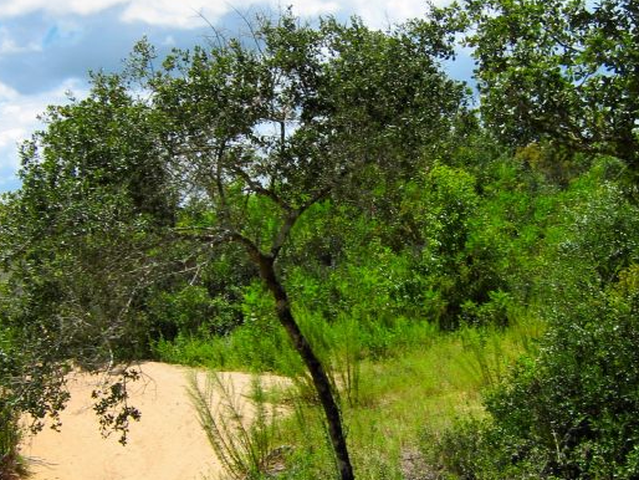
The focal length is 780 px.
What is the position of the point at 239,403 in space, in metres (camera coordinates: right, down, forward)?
(-1.03, 2.12, 10.26)

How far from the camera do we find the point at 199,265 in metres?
5.15

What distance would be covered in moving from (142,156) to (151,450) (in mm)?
5948

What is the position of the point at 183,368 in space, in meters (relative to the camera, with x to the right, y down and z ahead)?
(-2.19, 2.07, 12.83)

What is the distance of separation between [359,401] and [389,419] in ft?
3.19

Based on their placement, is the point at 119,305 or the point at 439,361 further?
the point at 439,361

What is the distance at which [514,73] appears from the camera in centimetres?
488

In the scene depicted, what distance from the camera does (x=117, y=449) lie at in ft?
33.5

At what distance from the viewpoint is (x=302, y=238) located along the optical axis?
7034 mm

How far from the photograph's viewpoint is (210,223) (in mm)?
5460

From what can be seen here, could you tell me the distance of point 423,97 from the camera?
5.50 m

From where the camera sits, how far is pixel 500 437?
271 inches

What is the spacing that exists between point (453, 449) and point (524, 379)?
0.93 metres

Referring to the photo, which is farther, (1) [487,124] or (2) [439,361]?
(2) [439,361]

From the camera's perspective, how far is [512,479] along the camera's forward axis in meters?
6.24

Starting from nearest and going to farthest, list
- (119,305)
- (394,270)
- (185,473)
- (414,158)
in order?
(119,305) → (414,158) → (185,473) → (394,270)

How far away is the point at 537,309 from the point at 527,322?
0.80 m

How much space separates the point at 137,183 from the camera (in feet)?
17.2

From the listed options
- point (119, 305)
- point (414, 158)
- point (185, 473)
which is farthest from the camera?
point (185, 473)

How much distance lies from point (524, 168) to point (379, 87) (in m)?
17.2

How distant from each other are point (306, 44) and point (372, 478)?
12.8 ft

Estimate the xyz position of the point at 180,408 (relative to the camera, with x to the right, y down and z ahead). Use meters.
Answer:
(-1.93, 2.35, 11.11)
